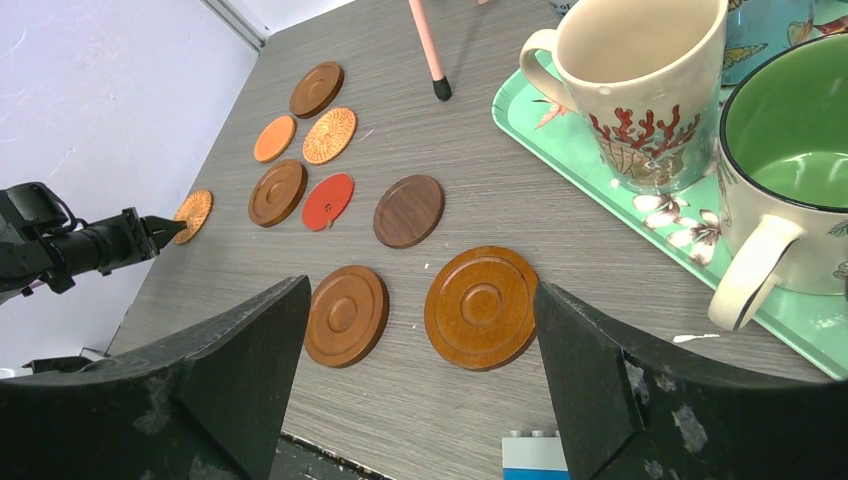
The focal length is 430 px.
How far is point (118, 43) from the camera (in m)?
0.77
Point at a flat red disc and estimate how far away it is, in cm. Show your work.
Position in the image: (328, 200)
Edge pixels: (306, 227), (349, 175)
Apparent size = √((349 - 306)² + (227 - 175)²) = 67 px
Physical size ≈ 8.8 cm
Distance from the camera = focal length · physical size / apparent size = 430 · 8.8 / 67 = 56.5 cm
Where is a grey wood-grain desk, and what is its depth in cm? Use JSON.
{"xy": [520, 200], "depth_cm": 40.9}
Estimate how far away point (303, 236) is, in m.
0.56
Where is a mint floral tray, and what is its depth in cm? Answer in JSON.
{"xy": [560, 130], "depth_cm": 41.6}
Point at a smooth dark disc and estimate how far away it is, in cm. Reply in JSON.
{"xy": [408, 210], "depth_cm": 47.3}
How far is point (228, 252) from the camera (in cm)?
64.0
